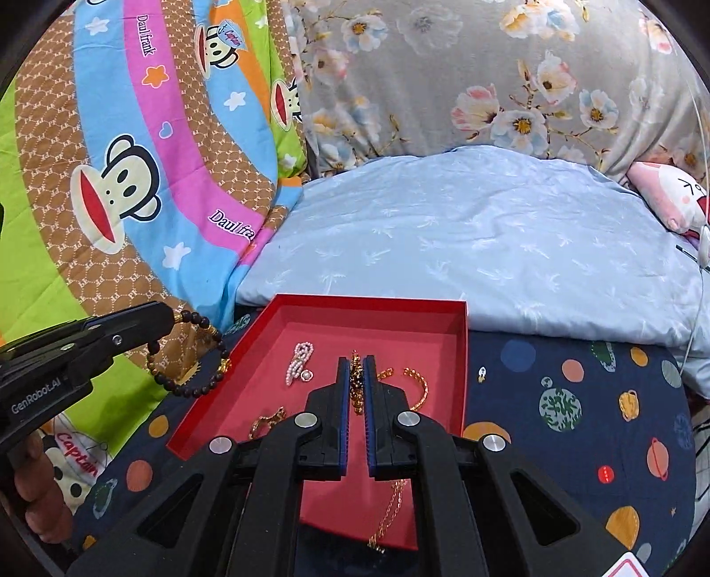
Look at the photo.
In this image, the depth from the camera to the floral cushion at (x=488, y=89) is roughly 63.2 cm.
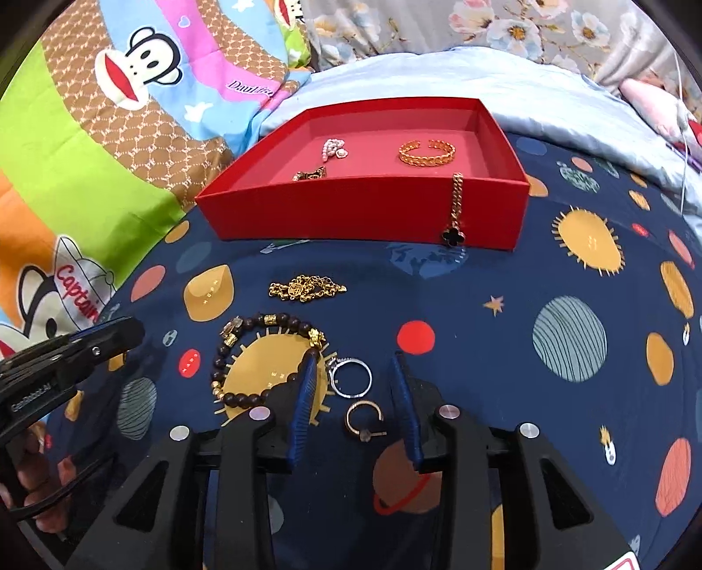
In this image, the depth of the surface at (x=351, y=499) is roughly 9.1 cm.
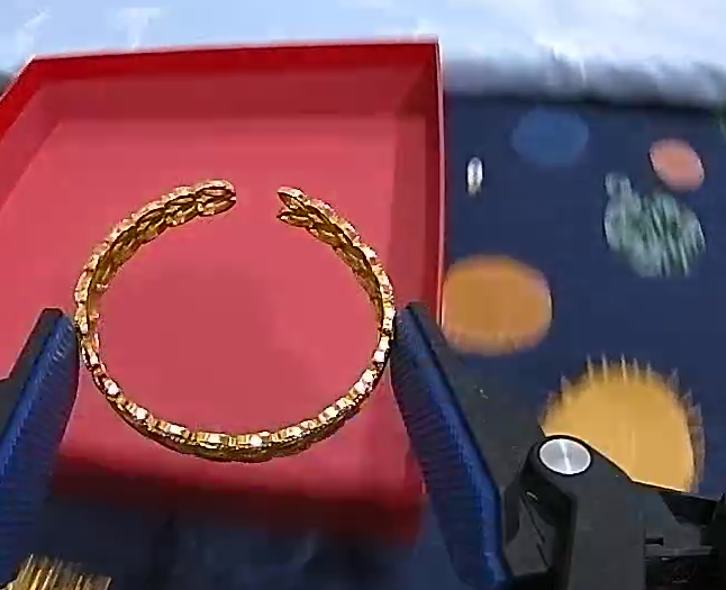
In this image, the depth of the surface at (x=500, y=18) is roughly 37.7 cm.
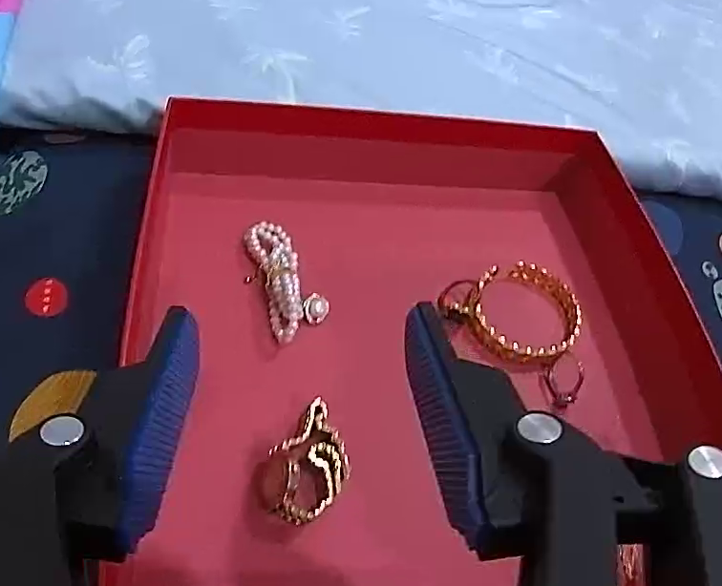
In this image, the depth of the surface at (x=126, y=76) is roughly 27.7 cm.
